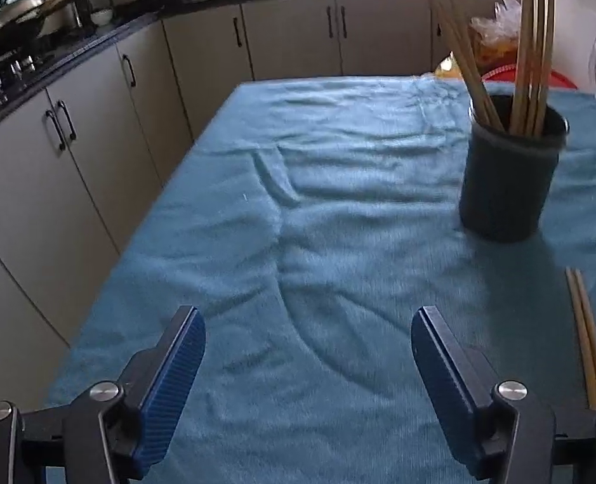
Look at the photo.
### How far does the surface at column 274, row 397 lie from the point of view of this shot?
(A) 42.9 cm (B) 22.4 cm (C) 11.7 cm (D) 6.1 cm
(B)

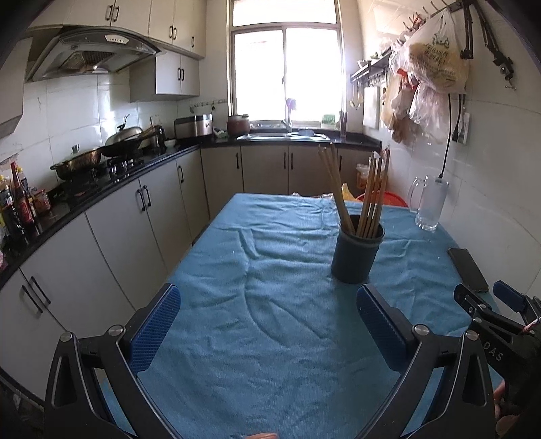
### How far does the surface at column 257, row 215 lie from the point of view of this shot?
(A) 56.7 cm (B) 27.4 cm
(A)

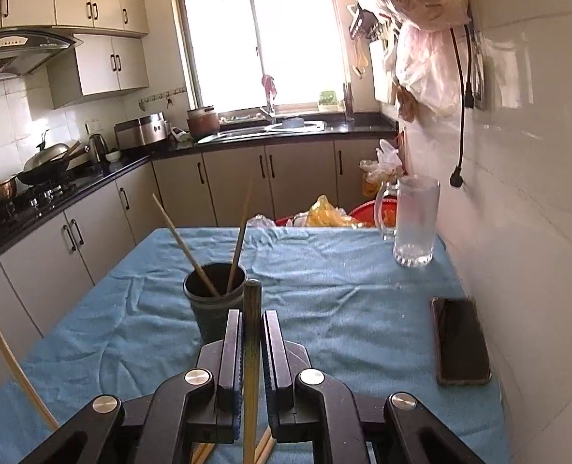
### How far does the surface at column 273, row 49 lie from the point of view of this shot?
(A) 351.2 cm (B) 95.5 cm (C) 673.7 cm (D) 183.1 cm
(D)

